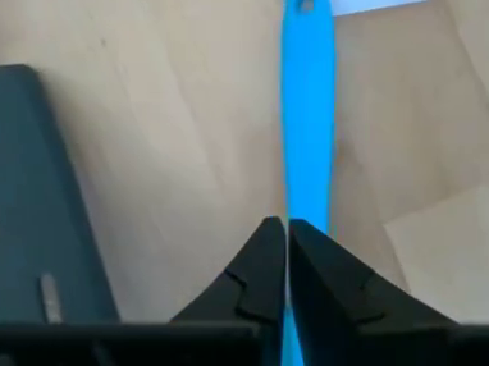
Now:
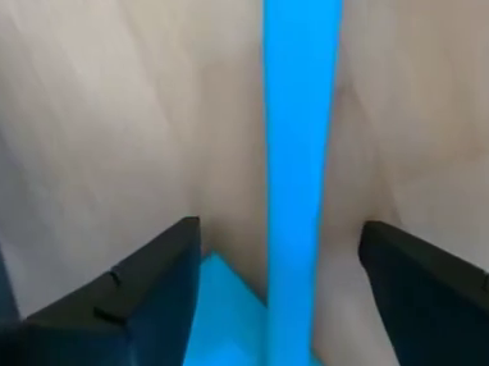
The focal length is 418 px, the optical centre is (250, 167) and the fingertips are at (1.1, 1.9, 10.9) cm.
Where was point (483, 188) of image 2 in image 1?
[455, 219]
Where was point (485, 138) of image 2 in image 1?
[452, 183]
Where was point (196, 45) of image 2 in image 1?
[234, 121]
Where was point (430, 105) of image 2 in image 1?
[411, 162]
